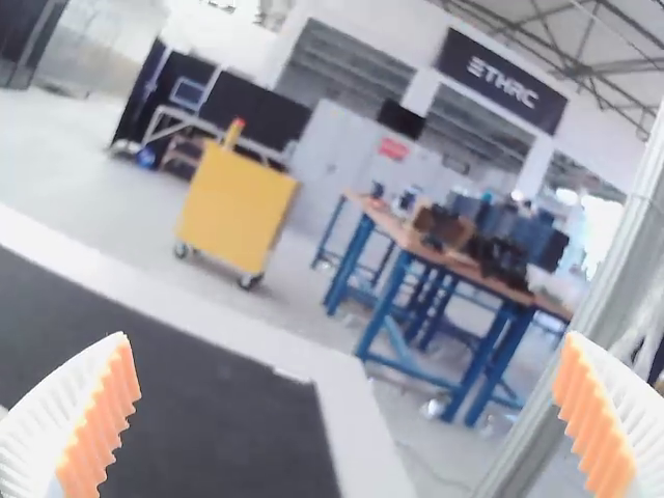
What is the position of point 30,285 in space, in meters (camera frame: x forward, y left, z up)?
(0.793, 0.497, -0.039)

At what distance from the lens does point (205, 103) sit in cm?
691.0

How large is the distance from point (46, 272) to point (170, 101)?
650.3cm

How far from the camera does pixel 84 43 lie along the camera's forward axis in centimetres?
769.4

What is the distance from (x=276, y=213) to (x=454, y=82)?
4.832m

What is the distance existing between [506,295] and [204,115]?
198.65 inches

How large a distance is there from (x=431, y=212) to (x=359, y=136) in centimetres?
404.7

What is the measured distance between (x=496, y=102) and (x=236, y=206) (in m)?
5.247

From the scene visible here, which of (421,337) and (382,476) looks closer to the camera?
(382,476)

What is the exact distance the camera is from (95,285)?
0.944 m

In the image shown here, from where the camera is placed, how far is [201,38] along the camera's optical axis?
7.635 meters

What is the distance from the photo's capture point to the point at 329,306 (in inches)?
182.00

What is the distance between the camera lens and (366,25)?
7.692 metres

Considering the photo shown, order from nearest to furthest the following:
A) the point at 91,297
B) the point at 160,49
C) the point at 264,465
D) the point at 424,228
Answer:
the point at 264,465 < the point at 91,297 < the point at 424,228 < the point at 160,49

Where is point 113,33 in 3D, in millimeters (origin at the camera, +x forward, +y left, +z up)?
(7901, 3672, 3702)

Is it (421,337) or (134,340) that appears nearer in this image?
(134,340)

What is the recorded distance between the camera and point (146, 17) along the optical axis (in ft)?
26.412

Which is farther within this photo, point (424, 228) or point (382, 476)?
point (424, 228)

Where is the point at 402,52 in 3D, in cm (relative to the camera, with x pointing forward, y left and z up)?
(779.4, -90.3, 304.1)

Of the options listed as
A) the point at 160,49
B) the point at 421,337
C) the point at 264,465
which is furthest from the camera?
the point at 160,49

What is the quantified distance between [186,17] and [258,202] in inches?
198.77

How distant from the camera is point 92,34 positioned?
772.5 cm

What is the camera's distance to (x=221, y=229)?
4.167 metres
